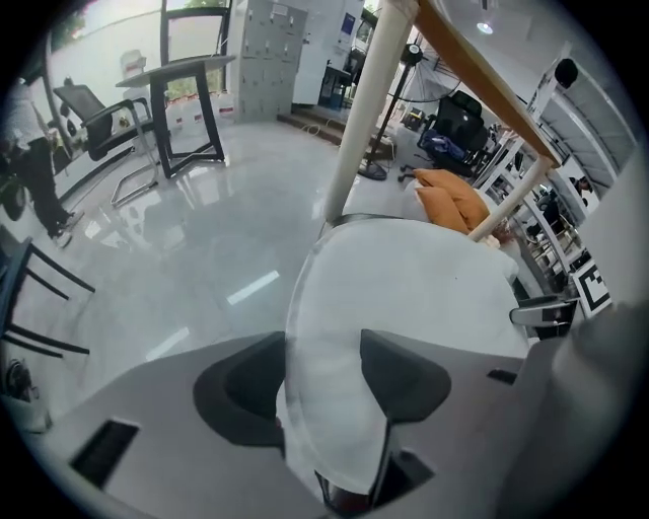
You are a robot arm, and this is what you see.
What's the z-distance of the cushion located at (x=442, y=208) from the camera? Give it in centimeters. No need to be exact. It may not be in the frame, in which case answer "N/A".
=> approximately 63cm
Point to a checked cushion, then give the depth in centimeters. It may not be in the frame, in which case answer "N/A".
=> N/A
